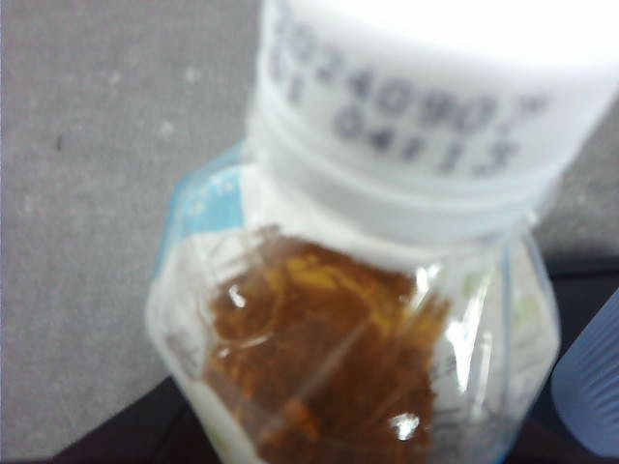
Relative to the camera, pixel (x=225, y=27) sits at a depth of 46.3 centimeters.
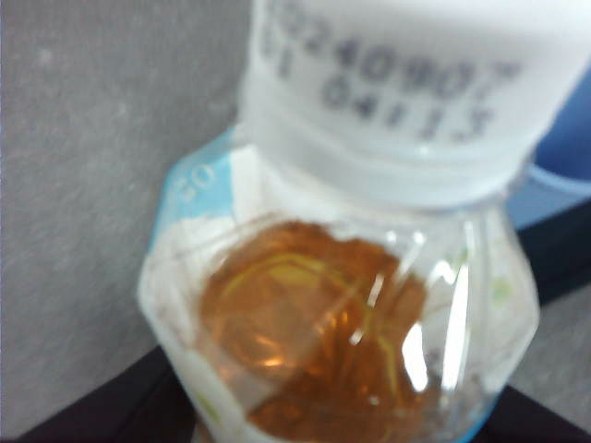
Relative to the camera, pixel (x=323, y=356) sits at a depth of 16.9 centimeters.
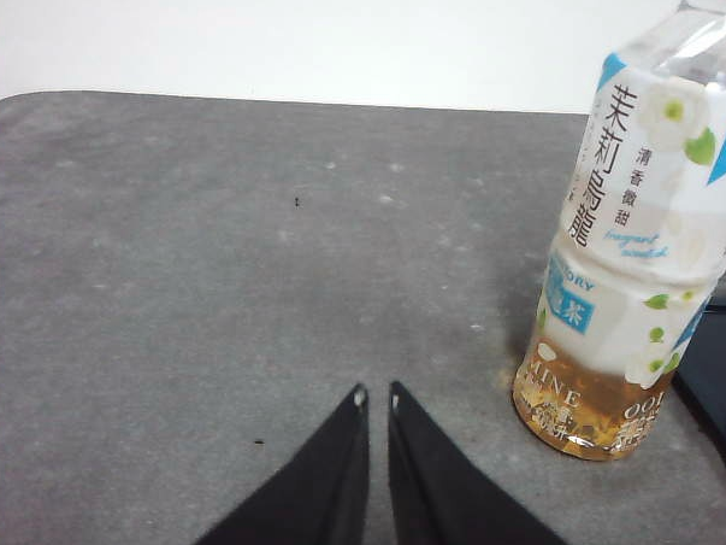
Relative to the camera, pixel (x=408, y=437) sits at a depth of 9.4 centimeters.
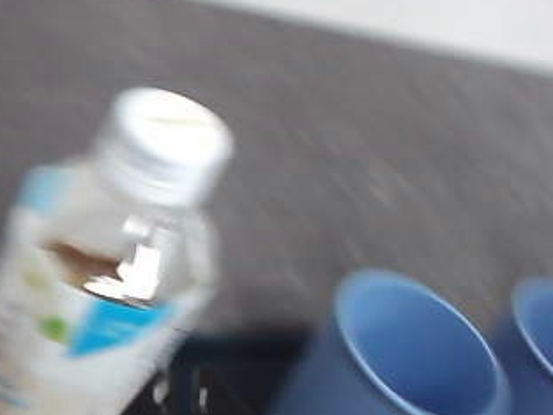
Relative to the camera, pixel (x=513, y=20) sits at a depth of 98.2 centimeters.
